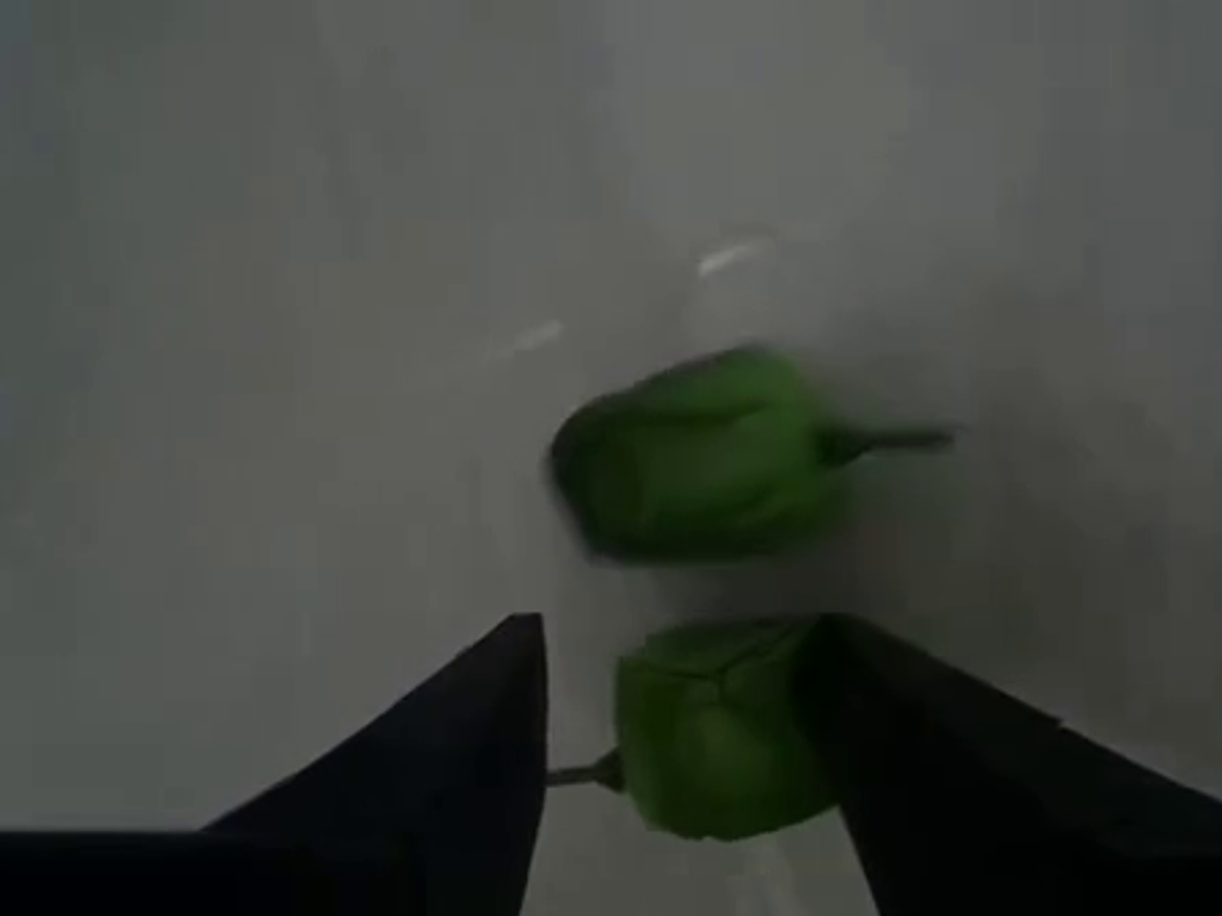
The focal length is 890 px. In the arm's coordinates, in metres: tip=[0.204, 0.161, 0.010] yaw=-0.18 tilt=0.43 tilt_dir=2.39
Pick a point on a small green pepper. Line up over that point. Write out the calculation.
Small green pepper: at (701, 455)
Going straight down, the gripper lands at: (713, 630)
Offset right in the picture ≈ 0.000 m
Offset up in the picture ≈ 0.023 m
Picture right, in the arm's axes = (cos(yaw), sin(yaw)) = (cos(-0.18), sin(-0.18)) = (0.984, -0.179)
Picture up, in the arm's axes = (-sin(yaw), cos(yaw)) = (0.179, 0.984)
Move = offset right · picture right + offset up · picture up = 0.000 · (0.984, -0.179) + 0.023 · (0.179, 0.984) = (0.004, 0.023) m
New position = tip + move = (0.204, 0.161) + (0.004, 0.023) = (0.208, 0.184) m
Length of the move = √(0.004² + 0.023²) = 0.023 m
Lined up before moving (within 0.02 m)? 0.023 ≥ 0.02, so no
